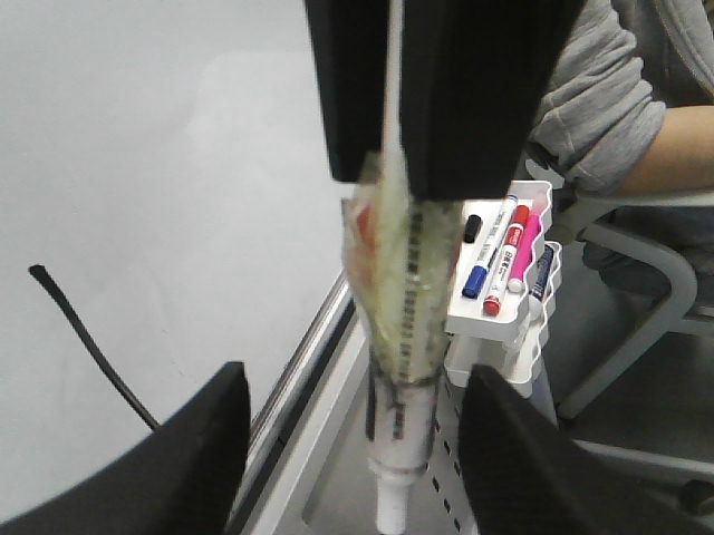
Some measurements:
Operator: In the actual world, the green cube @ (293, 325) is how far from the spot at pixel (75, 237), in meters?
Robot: I don't see the green cube anywhere in the frame.
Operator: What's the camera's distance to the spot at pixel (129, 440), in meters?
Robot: 0.230 m
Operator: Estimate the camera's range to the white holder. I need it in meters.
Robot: 0.477 m
